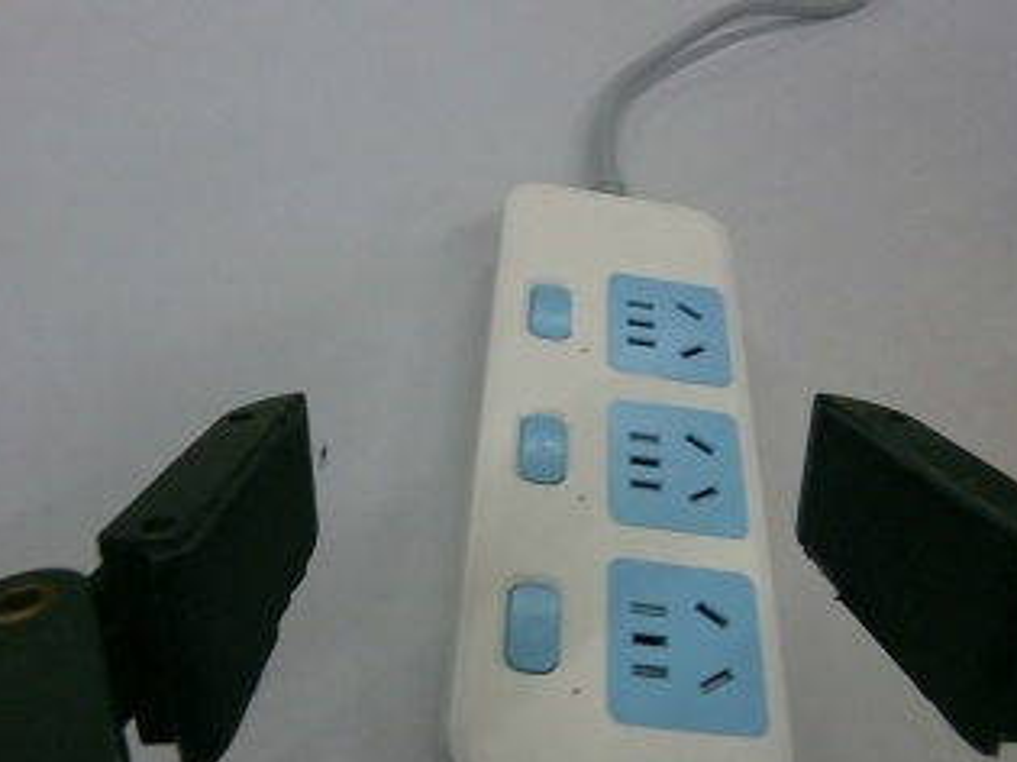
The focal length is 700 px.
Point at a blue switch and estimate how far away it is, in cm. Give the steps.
Location: (534, 598)
Edge pixels: (532, 582), (532, 673)
Apparent span = 673 - 582 = 91 px
Physical span ≈ 1.9 cm
Distance = focal length · physical span / apparent span = 700 · 1.9 / 91 = 14.6 cm
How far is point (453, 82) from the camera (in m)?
0.284
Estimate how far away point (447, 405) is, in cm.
20.6
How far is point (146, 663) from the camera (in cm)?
6.8
